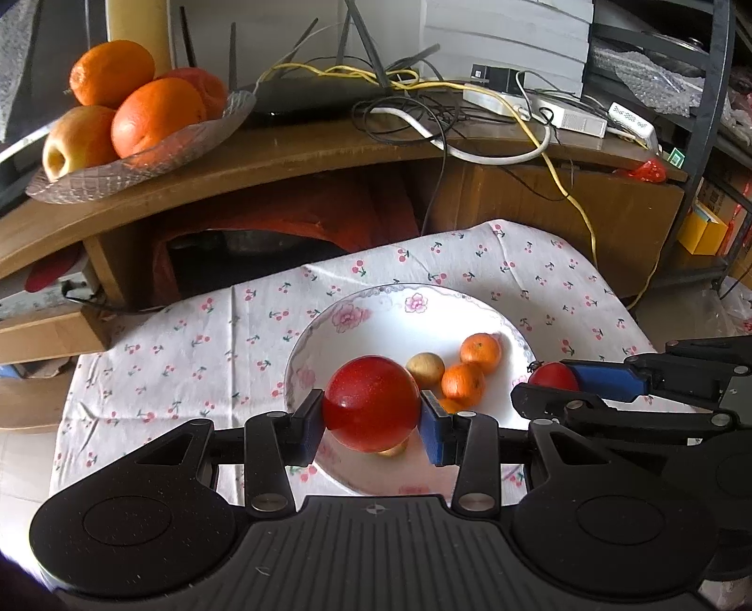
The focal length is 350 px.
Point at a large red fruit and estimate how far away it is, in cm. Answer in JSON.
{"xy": [372, 403], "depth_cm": 13.0}
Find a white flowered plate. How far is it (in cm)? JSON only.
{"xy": [400, 325], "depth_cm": 29.7}
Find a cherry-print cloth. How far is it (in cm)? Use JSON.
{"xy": [188, 348], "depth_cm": 29.4}
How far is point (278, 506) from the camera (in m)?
0.06
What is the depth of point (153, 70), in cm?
23.6
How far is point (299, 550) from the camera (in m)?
0.05
